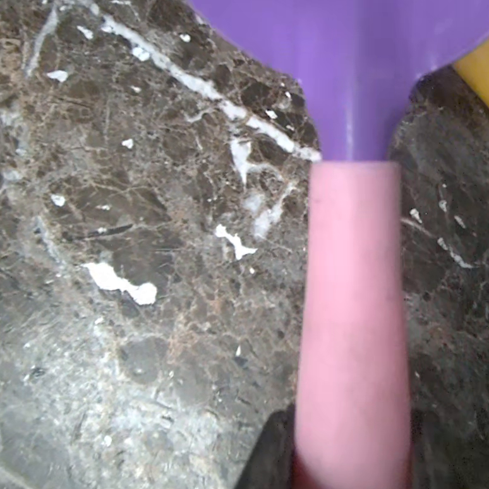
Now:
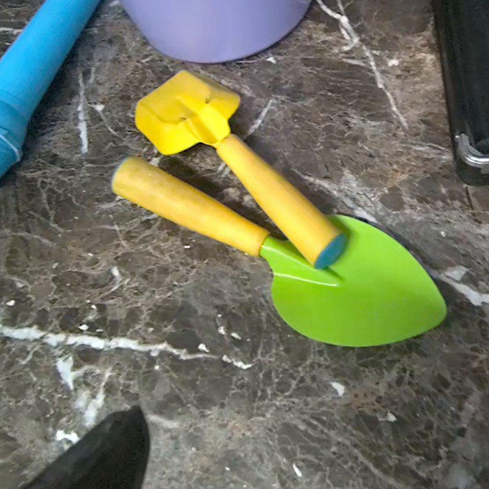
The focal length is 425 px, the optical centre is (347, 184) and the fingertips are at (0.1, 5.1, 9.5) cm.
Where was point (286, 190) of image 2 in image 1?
out of view
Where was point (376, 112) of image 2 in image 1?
out of view
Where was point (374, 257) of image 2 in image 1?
out of view
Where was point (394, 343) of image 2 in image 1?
out of view
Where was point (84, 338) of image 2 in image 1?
[269, 129]
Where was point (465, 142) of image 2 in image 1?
out of view
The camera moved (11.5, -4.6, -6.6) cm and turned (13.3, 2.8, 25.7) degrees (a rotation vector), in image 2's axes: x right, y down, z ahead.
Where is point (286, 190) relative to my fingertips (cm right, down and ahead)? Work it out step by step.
Same point in image 1: out of view, so can't triangulate
Estimated depth ≈ 25.8 cm
Right of the camera = (x - centre x) · depth / focal length = (286 - 347) · 25.8 / 425 = -3.7 cm
Down from the camera = (y - centre y) · depth / focal length = (190 - 184) · 25.8 / 425 = 0.4 cm
From the fingertips = (right, down, depth) - fingertips = (-3.7, 0.4, 25.8) - (0.1, 5.1, 9.5) = (-3.8, -4.7, 16.3) cm
Between the fingers? no
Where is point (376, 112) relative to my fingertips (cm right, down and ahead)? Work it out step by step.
Same point in image 1: out of view, so can't triangulate
Estimated depth ≈ 31.8 cm
Right of the camera ≈ 2.2 cm
Down from the camera ≈ -5.0 cm
From the fingertips = (right, down, depth) - fingertips = (2.2, -5.0, 31.8) - (0.1, 5.1, 9.5) = (2.1, -10.1, 22.3) cm
Between the fingers? no
